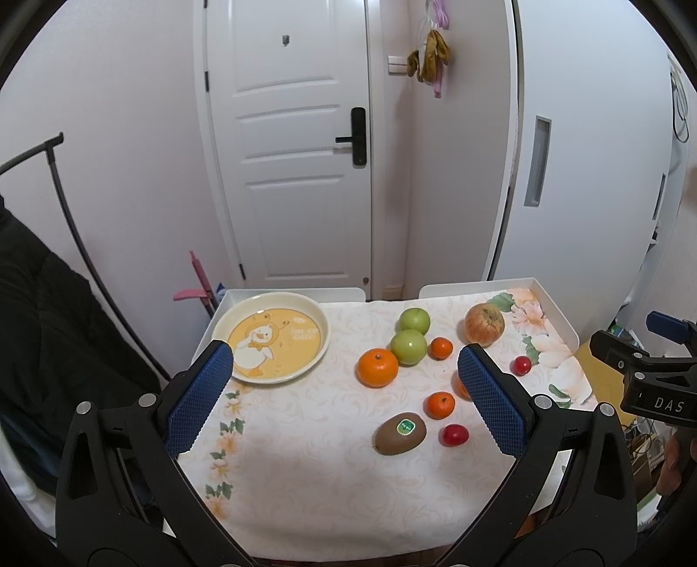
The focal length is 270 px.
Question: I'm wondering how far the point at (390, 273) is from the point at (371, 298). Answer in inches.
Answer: ~8.0 inches

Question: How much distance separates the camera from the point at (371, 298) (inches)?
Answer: ~63.0 inches

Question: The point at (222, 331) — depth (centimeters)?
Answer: ~41.1 centimeters

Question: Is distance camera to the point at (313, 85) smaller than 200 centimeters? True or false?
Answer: true

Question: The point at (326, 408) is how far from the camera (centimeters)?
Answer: ~32.3 centimeters

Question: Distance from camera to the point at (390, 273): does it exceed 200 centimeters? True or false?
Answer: false

